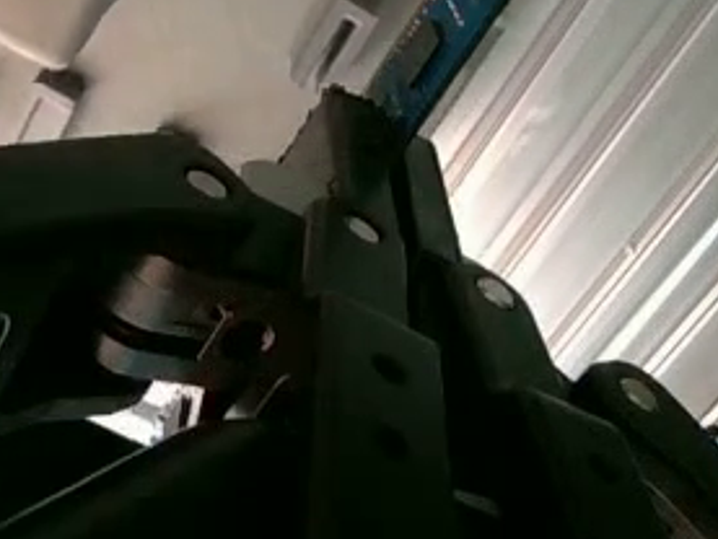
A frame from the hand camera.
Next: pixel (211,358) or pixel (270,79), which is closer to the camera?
Pixel (211,358) is closer.
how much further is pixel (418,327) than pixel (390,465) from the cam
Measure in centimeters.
It's 4.2 cm deeper.
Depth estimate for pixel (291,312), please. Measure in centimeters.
That's 11.0 cm.
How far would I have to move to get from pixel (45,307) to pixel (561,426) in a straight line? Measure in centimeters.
Straight line: 5.3 cm.
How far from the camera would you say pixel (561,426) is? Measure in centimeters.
It's about 10.2 cm away.
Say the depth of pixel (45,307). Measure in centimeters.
Approximately 10.4 cm.
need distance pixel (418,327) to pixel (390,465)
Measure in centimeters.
roughly 4.4 cm
